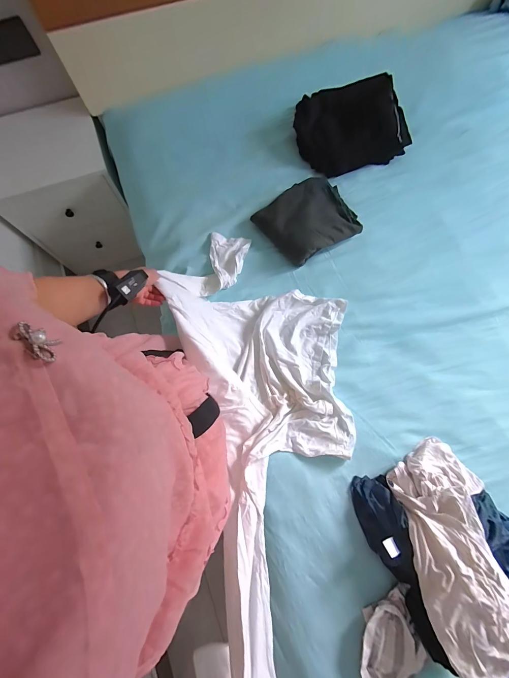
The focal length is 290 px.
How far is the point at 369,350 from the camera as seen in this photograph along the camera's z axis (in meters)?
0.773

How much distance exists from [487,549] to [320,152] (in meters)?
1.078

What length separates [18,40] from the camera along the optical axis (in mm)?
737

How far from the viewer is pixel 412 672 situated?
562 mm

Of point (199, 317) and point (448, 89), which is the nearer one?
point (199, 317)

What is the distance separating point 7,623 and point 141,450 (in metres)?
0.079

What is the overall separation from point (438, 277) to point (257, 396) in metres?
0.633

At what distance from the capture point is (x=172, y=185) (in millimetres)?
911

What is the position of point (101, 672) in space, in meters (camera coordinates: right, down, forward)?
(-0.062, 0.134, 0.116)

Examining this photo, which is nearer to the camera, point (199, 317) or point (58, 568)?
point (58, 568)

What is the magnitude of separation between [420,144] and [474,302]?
55.4 cm

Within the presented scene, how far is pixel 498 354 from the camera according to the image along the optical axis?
0.767 m

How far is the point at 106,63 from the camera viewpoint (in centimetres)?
84.9

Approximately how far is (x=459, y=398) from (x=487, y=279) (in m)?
0.370

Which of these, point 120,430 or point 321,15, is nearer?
point 120,430

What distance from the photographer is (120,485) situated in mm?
146

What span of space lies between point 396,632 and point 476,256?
964 millimetres

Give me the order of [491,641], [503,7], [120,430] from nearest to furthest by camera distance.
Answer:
[120,430]
[491,641]
[503,7]

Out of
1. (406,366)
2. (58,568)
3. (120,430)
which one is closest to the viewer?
(58,568)

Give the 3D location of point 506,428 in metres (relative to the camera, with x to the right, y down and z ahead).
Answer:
(0.624, 0.221, 0.715)

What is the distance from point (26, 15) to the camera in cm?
69.1

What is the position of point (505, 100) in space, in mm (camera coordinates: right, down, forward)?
(875, -832, 1006)

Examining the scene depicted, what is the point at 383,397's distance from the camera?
74.3cm
